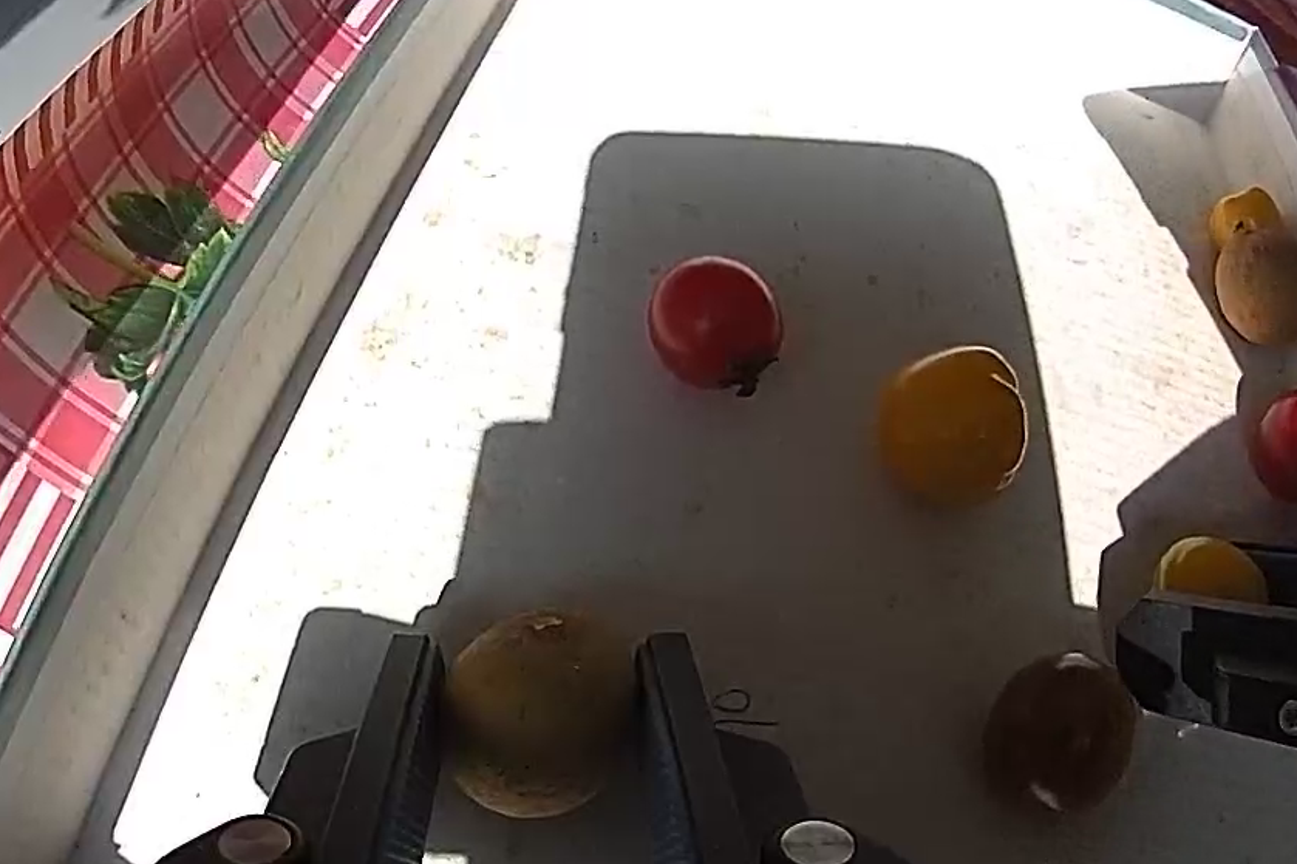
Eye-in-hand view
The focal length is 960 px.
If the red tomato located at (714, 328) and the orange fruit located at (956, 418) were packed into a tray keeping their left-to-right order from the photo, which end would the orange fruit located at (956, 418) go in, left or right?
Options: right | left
right
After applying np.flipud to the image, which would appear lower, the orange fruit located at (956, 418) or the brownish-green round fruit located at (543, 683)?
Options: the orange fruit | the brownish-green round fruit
the orange fruit
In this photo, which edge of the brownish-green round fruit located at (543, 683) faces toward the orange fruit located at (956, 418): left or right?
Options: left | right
right
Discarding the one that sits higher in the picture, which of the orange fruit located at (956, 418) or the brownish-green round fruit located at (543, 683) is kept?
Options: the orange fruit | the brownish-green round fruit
the brownish-green round fruit
